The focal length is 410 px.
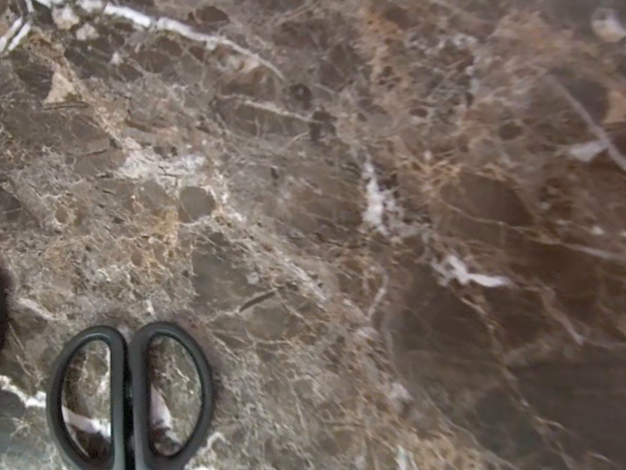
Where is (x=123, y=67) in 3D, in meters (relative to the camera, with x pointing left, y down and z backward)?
(0.091, -0.074, -0.191)

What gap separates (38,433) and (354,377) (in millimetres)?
136

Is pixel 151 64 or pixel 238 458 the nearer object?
pixel 238 458

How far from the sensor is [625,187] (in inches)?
8.32

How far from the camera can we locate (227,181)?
185 millimetres

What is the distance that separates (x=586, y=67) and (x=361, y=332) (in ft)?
0.497

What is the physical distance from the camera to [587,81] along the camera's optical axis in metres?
0.221

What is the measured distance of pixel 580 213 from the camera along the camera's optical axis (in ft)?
0.673

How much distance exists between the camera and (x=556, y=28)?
0.226 metres

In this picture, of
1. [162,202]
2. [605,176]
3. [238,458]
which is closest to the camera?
[238,458]

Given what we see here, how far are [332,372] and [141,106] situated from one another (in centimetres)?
14.2

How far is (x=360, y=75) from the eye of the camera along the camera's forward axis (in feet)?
0.678

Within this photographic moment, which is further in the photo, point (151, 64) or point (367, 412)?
point (151, 64)

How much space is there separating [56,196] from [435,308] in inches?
6.85

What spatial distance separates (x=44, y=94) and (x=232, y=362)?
14.8 centimetres

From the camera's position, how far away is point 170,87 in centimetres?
19.2

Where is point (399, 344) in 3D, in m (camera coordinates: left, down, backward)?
(-0.034, 0.043, -0.179)

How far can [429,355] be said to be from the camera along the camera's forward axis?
180mm

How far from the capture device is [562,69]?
22.1 centimetres

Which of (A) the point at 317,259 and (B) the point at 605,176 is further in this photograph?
(B) the point at 605,176

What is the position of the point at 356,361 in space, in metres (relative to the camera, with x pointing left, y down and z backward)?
(-0.017, 0.050, -0.175)

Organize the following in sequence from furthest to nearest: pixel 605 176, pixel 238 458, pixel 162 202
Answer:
pixel 605 176
pixel 162 202
pixel 238 458

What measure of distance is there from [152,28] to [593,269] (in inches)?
8.65
